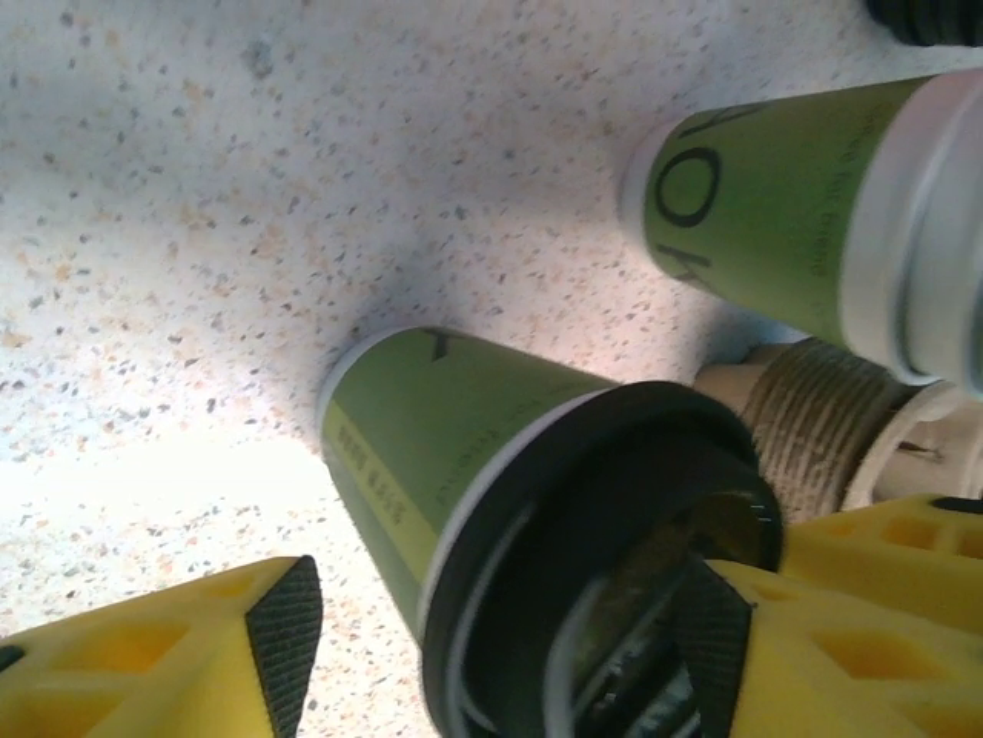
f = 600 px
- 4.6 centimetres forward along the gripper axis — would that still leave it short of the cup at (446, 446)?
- no
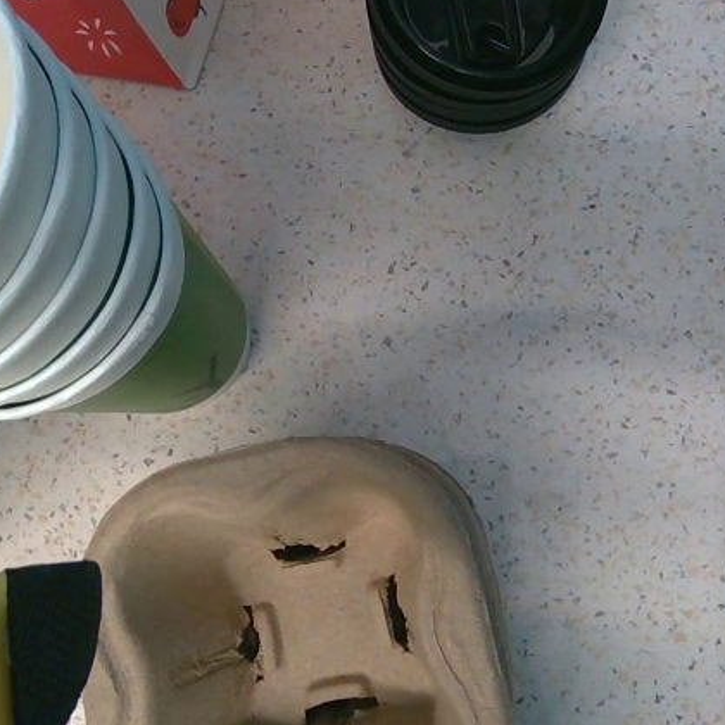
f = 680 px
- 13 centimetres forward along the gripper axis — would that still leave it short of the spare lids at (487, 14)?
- yes
